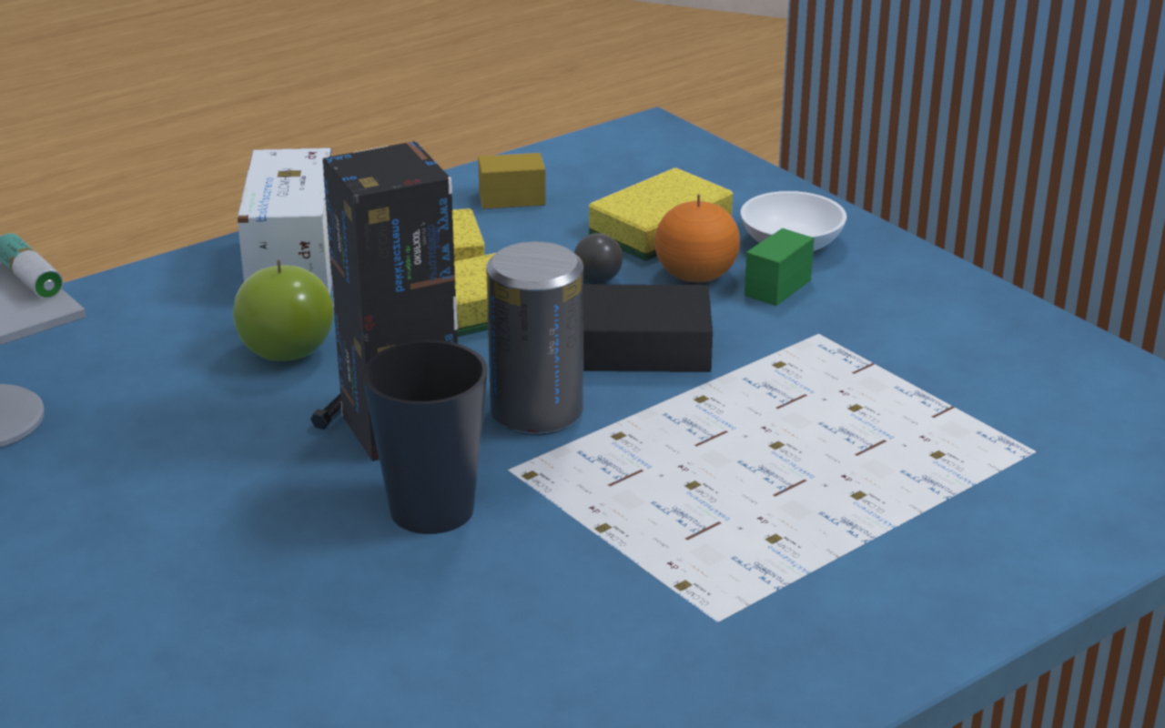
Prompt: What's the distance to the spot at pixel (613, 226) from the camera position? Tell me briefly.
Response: Somewhere near 1.52 m.

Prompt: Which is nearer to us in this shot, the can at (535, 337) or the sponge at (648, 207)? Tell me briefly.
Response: The can is nearer.

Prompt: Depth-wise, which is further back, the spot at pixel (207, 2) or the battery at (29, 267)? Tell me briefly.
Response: The spot at pixel (207, 2), it's more distant.

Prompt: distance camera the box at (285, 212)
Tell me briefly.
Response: About 1.41 m.

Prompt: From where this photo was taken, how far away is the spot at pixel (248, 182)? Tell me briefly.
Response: Looks like 1.46 m.

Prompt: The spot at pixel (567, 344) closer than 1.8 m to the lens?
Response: Yes.

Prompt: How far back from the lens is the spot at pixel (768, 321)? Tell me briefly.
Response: 1.42 m, roughly.

